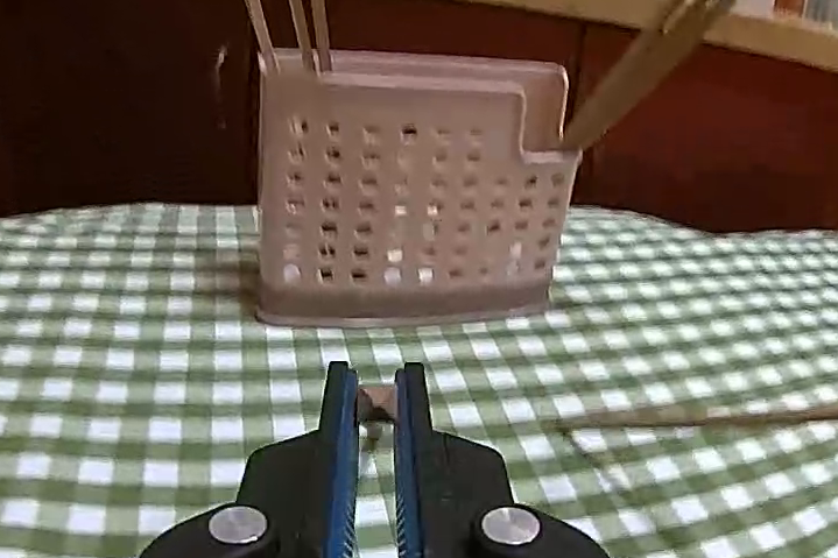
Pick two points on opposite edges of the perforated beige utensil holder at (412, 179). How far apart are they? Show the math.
Physical span ≈ 18.1 cm
Edge pixels: (259, 187), (571, 190)
Apparent span = √((571 - 259)² + (190 - 187)²) = 312 px
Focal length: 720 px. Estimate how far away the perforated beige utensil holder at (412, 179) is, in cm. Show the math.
Distance from the camera = focal length · physical span / apparent span = 720 · 18.1 / 312 = 41.8 cm
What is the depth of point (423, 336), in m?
0.41
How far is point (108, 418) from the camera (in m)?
0.32
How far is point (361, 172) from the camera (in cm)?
37.7
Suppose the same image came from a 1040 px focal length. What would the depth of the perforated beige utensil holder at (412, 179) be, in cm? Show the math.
Distance from the camera = focal length · physical span / apparent span = 1040 · 18.1 / 312 = 60.3 cm
